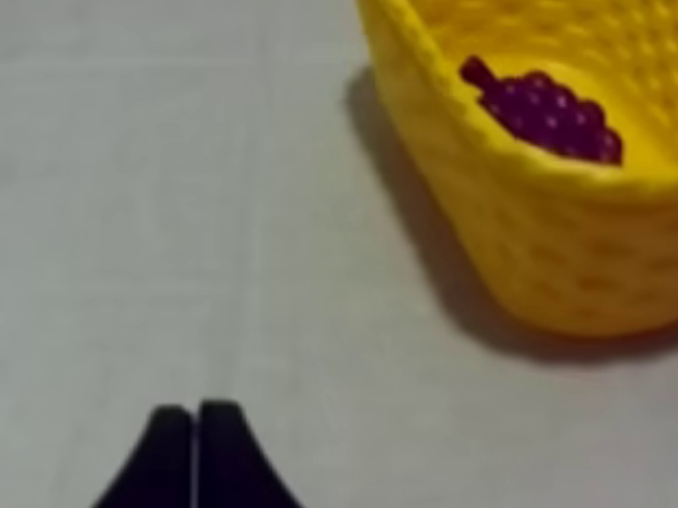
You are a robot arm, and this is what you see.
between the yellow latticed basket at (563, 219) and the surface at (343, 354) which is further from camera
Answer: The surface at (343, 354)
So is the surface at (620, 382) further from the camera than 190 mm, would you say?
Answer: Yep
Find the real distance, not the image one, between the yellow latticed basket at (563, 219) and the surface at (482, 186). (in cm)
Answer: 3.3 cm
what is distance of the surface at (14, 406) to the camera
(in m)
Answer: 0.299 m
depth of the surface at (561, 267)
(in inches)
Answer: 11.1 in
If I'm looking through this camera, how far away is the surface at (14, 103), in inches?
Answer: 16.8 in
